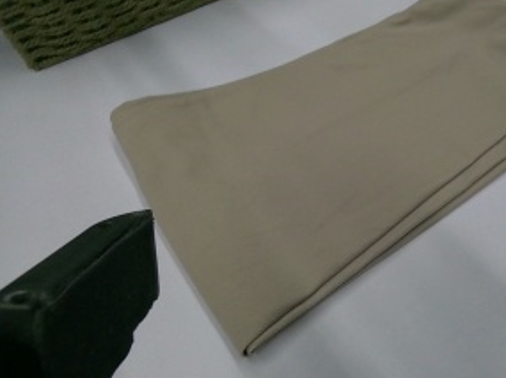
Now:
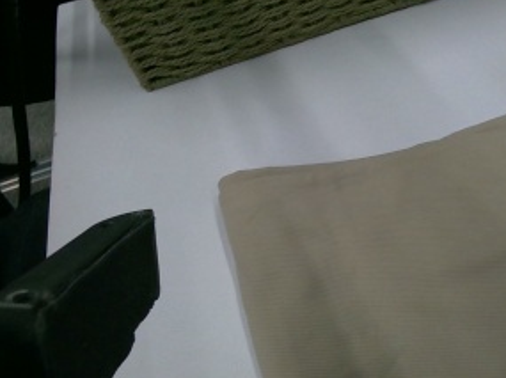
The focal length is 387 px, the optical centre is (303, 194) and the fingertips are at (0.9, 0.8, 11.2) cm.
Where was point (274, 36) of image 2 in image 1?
[145, 14]
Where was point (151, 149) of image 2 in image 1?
[47, 113]
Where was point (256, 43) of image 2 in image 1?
[130, 21]
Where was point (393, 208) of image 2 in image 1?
[249, 112]
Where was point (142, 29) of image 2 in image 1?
[21, 11]
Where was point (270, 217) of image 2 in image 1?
[155, 131]
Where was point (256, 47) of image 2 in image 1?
[131, 24]
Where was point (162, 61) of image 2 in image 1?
[45, 41]
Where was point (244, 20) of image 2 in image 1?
[115, 0]
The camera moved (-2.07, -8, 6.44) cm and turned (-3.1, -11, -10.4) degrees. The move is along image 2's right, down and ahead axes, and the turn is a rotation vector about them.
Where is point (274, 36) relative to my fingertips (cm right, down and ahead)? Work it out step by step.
Same point in image 1: (145, 14)
Lens distortion: small
Corrected for the turn = (145, 14) rotated by (3.1, 11, 10.4) degrees = (258, -21)
Disparity in y = -21 - 36 = -57 px
Pixels from centre = -21 - 194 = -215 px
Depth = (focal length × move down - pixels from centre × move ahead) / disparity = (387 × (-8) - (-215) × 6.44) / (-57) = (-3096 - (-1384.6)) / (-57) = -1711.4 / (-57) = 30.0 cm
Right of the camera = (x - centre x) × depth / focal length = (274 - 303) × 30.0 / 387 = -2.2 cm
Down from the camera = (y - centre y) × depth / focal length = (36 - 194) × 30.0 / 387 = -12.2 cm
From the fingertips = (right, down, depth) - fingertips = (-2.2, -12.2, 30.0) - (0.9, 0.8, 11.2) = (-3.1, -13.0, 18.8) cm
Between the fingers? no
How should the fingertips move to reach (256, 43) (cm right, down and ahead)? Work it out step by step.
Same point in image 1: (130, 21)
Lens distortion: small
Corrected for the turn = (130, 21) rotated by (3.1, 11, 10.4) degrees = (243, -15)
Disparity in y = -15 - 43 = -58 px
Pixels from centre = -15 - 194 = -209 px
Depth = (focal length × move down - pixels from centre × move ahead) / disparity = (387 × (-8) - (-209) × 6.44) / (-58) = (-3096 - (-1345.96)) / (-58) = -1750.04 / (-58) = 30.2 cm
Right of the camera = (x - centre x) × depth / focal length = (256 - 303) × 30.2 / 387 = -3.7 cm
Down from the camera = (y - centre y) × depth / focal length = (43 - 194) × 30.2 / 387 = -11.8 cm
From the fingertips = (right, down, depth) - fingertips = (-3.7, -11.8, 30.2) - (0.9, 0.8, 11.2) = (-4.6, -12.6, 19.0) cm
Between the fingers? no
